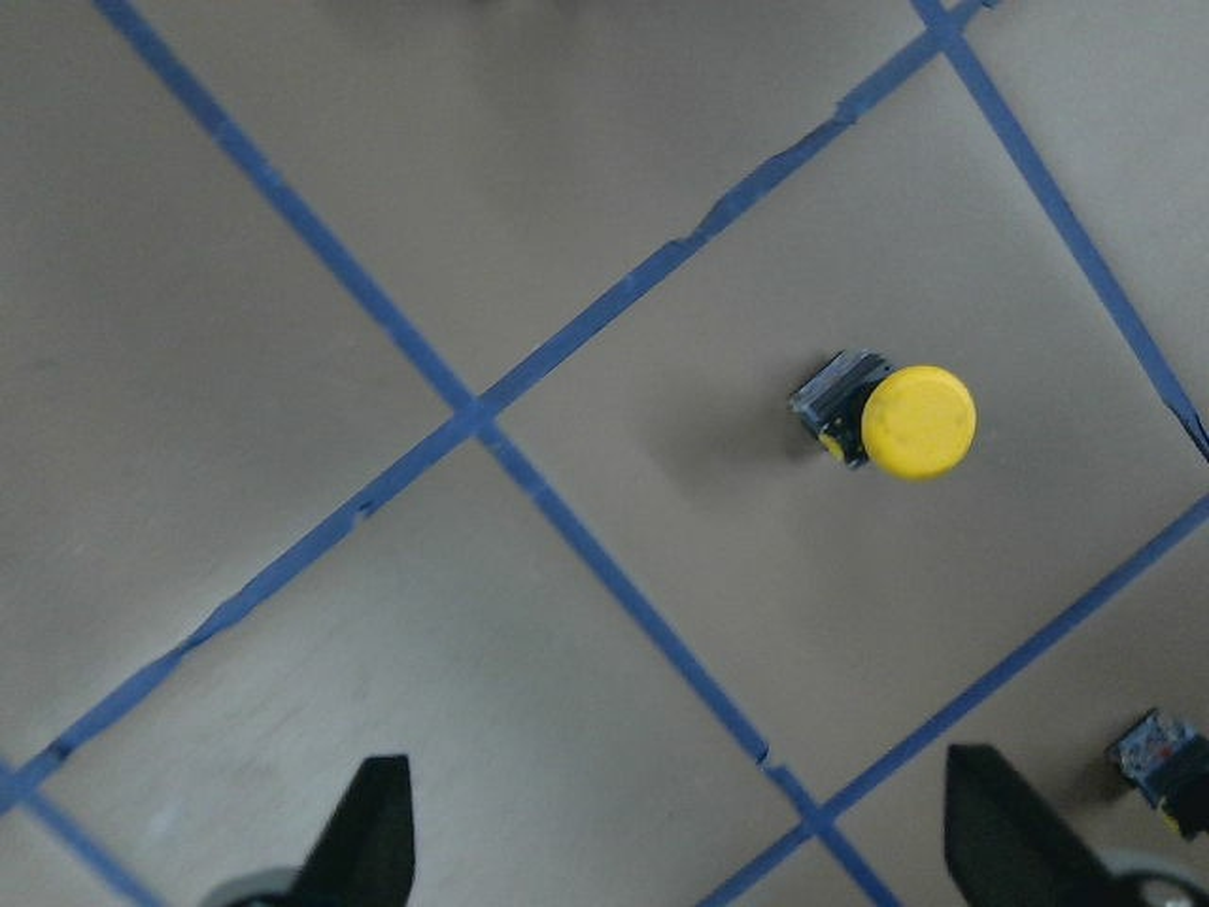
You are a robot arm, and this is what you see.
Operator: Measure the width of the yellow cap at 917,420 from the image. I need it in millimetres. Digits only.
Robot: 35
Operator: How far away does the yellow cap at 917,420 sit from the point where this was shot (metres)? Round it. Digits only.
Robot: 0.28
